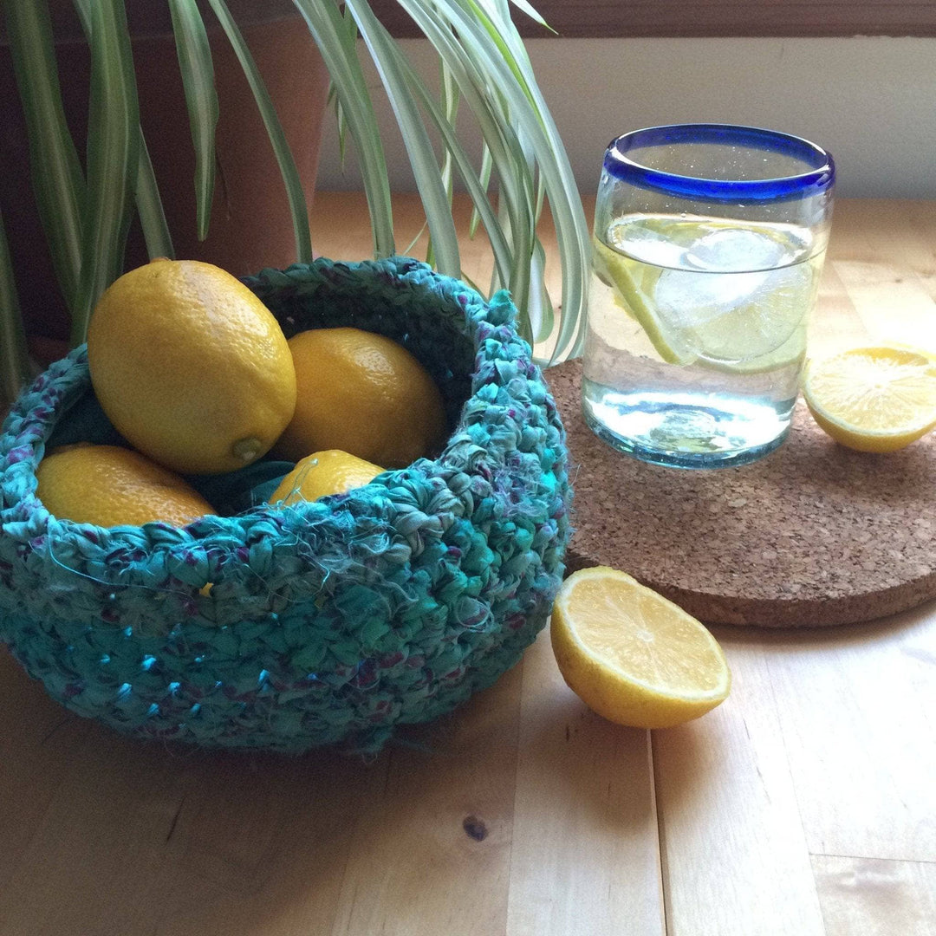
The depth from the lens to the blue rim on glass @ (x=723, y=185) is 47.2 cm.
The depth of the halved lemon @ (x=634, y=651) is 43.3 cm.
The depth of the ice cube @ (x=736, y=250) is 51.8 cm.
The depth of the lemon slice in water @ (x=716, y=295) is 52.1 cm.
